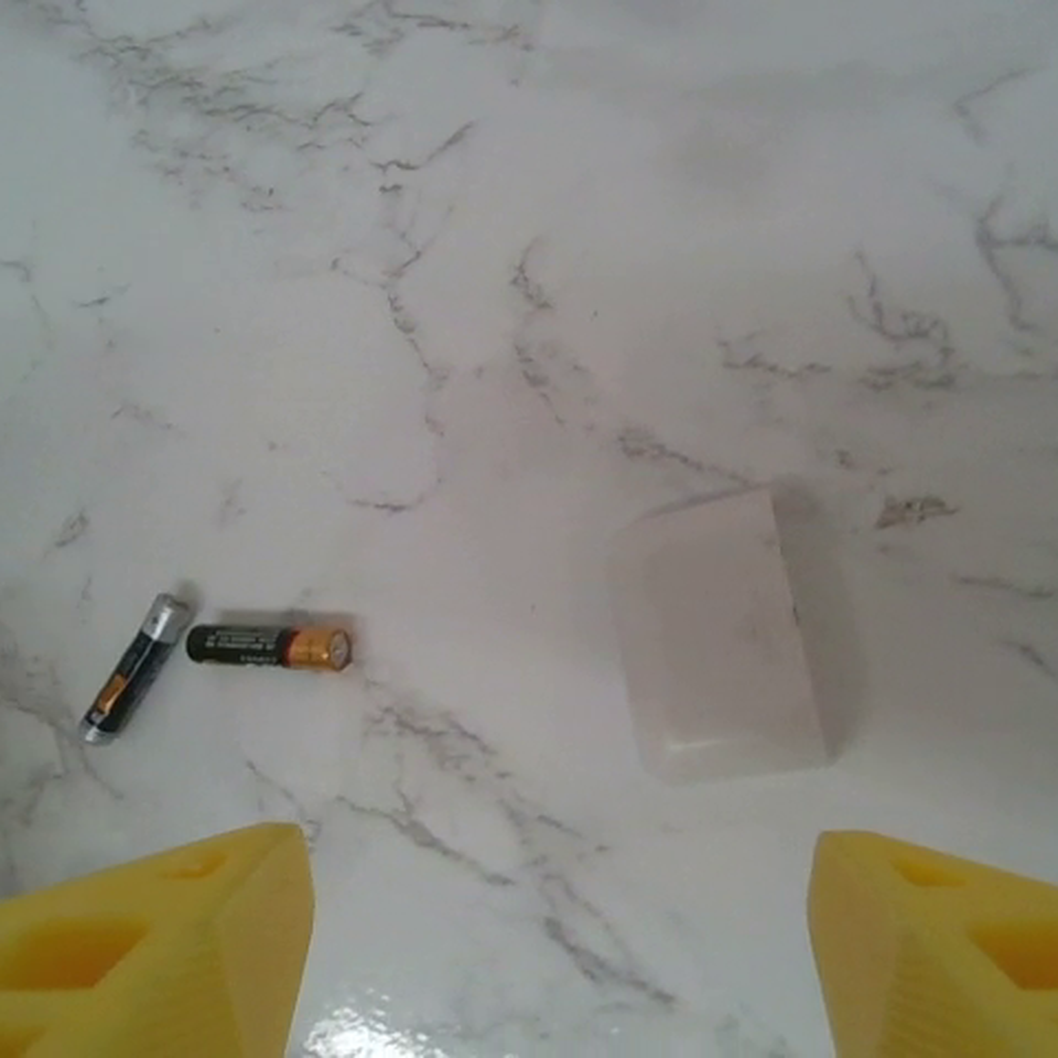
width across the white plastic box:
37 millimeters
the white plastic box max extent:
56 millimeters
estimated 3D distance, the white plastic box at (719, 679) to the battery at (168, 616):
141 millimeters
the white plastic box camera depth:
176 millimeters
